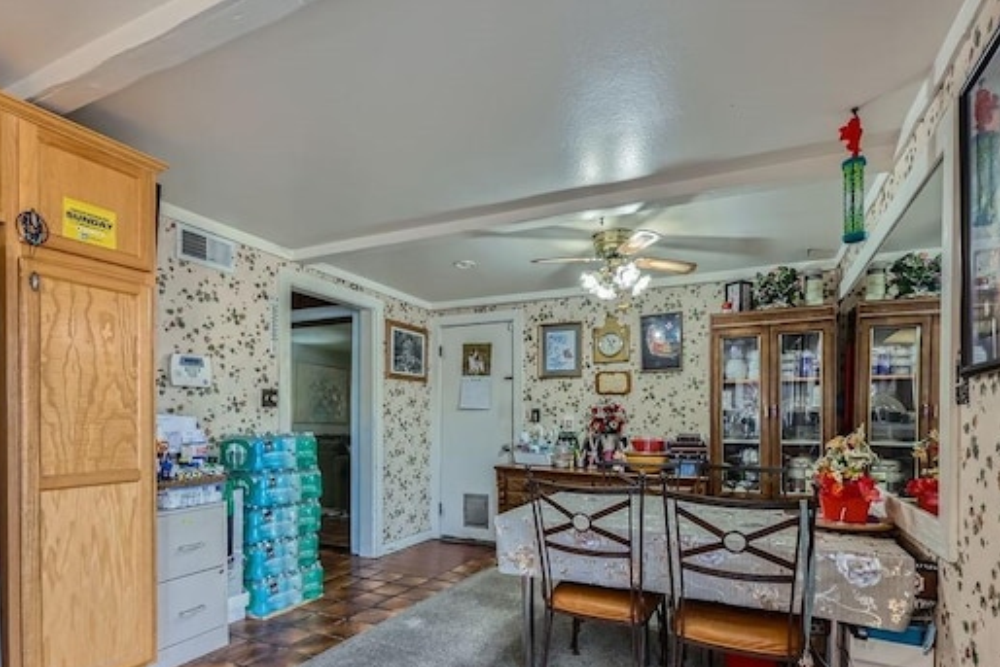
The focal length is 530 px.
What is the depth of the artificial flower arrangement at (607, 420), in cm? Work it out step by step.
Opposite edges: (589, 418), (626, 418)
Actual size: about 32.1 cm
Apparent size = 626 - 589 = 37 px
Depth = focal length * actual size / apparent size = 530 * 32.1 / 37 = 459.8 cm
